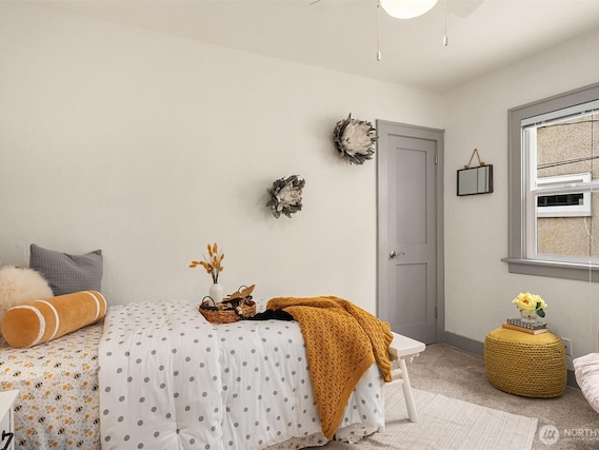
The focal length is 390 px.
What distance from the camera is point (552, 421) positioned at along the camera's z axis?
2.34 metres

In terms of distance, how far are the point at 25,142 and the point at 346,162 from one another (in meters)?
2.41

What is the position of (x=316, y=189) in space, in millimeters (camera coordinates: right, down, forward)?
(148, -313, 3381)

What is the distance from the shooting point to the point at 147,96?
2.74m

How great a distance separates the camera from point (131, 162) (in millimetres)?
2686

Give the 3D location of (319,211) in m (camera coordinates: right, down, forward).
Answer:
(0.18, -0.12, 3.39)

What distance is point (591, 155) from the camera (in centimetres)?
283

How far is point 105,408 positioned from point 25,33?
232 cm

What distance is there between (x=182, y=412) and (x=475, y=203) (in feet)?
10.1

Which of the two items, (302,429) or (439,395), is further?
(439,395)

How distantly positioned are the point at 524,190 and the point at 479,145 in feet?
2.01

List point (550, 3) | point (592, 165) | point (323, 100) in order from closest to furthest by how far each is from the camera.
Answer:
point (550, 3), point (592, 165), point (323, 100)

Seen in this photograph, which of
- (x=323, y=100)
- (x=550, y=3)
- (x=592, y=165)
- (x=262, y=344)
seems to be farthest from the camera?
(x=323, y=100)

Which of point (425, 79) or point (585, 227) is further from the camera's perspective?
point (425, 79)

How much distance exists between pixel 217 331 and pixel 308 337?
47 centimetres

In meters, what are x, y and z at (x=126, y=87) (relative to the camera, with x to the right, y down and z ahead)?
(-1.20, -0.95, 2.68)

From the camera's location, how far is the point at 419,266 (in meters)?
3.85

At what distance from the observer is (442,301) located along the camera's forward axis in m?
3.94

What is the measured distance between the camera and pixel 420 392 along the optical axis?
2.76 m

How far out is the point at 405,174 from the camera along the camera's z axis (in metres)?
3.79

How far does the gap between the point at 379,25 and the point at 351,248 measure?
5.93 feet

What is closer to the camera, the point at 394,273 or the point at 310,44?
the point at 310,44

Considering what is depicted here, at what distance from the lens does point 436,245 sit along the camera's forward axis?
393 centimetres
